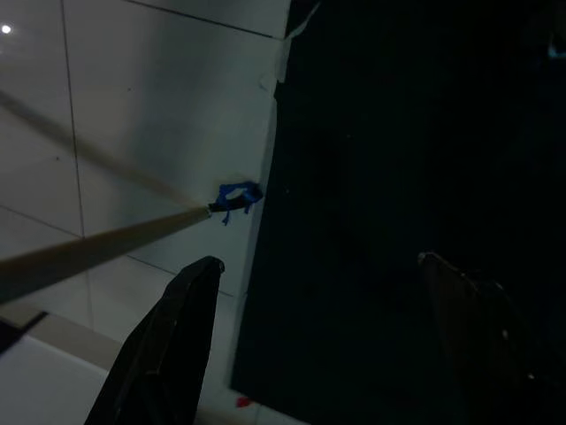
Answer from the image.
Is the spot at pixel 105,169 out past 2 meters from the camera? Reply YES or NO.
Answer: NO
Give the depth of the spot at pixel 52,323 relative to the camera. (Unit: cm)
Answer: approximately 102.0 centimeters
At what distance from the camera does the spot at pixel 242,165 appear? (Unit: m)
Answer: approximately 0.775 meters
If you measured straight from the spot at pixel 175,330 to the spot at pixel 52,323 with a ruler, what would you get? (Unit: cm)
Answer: approximately 117.8 centimeters
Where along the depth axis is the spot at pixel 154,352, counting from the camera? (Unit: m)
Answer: approximately 0.072 meters
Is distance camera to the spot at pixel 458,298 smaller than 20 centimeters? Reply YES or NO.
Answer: YES
